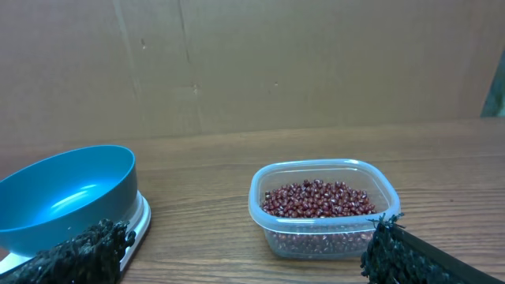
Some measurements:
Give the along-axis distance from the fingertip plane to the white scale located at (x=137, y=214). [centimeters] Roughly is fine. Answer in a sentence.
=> Depth-wise, along the approach, the white scale located at (x=137, y=214) lies in front of the fingers by 20 centimeters.
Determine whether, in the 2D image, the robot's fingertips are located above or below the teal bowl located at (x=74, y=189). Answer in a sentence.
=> The robot's fingertips appear below the teal bowl located at (x=74, y=189) in the 2D image.
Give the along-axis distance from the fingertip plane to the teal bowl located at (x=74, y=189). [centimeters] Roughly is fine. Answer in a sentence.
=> Depth-wise, along the approach, the teal bowl located at (x=74, y=189) lies in front of the fingers by 24 centimeters.
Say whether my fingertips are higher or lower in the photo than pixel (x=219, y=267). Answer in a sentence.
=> In the photo, the fingertips appear higher than pixel (x=219, y=267).
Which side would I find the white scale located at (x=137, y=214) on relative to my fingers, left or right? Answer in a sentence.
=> To center on the white scale located at (x=137, y=214), the arm must translate left.
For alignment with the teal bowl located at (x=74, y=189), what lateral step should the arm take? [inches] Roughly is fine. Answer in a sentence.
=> To line the gripper up with the teal bowl located at (x=74, y=189), it needs to move 10 inches to the left.
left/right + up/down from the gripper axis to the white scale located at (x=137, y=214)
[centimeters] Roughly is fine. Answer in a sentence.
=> Aligning the claw with the white scale located at (x=137, y=214) in the gripper frame takes 15 centimeters to the left and 16 centimeters down.
